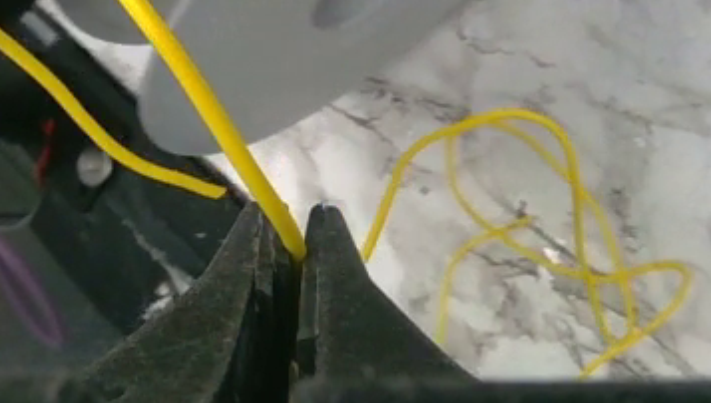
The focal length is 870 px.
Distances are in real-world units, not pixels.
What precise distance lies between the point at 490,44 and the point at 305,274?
1.120ft

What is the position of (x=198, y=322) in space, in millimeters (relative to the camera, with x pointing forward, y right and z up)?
(93, -17, -13)

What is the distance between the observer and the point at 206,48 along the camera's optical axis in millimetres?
270

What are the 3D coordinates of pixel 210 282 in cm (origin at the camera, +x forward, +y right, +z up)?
(10.6, -1.8, -1.0)

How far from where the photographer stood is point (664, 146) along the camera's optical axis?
388mm

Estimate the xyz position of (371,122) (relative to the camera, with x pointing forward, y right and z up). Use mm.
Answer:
(469, 8, 43)

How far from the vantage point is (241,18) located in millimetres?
266

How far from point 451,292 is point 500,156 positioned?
0.073 metres

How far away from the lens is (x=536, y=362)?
1.387 ft

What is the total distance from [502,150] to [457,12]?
0.075 m

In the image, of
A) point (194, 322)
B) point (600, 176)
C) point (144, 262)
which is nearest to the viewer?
point (194, 322)

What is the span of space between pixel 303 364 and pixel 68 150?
1.800 ft

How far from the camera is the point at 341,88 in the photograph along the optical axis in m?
0.355

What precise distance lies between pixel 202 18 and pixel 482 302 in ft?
0.774

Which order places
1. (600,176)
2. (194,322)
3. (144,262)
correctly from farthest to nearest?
(144,262), (600,176), (194,322)

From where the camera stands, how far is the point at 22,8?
0.265m

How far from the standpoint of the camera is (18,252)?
2.052ft

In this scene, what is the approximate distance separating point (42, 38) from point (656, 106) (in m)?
0.436

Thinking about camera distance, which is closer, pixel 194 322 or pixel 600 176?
pixel 194 322

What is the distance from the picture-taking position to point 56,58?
0.606m

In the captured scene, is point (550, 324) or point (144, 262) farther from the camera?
point (144, 262)

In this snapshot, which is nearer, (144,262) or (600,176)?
(600,176)

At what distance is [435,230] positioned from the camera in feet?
1.475
